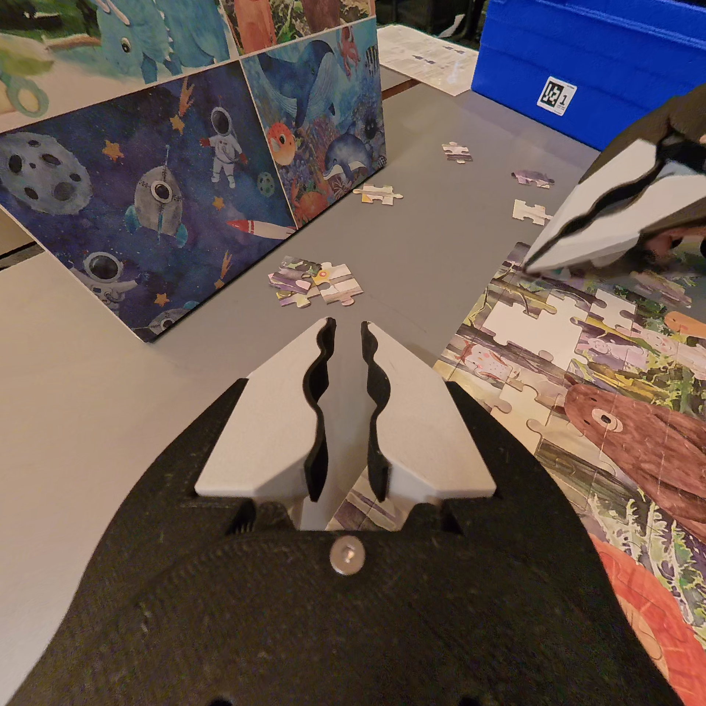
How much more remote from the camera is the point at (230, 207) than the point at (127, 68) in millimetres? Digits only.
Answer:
63
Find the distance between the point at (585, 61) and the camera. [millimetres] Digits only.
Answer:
349
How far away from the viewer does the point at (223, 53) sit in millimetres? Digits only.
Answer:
174
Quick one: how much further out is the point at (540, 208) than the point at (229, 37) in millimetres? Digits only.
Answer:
134
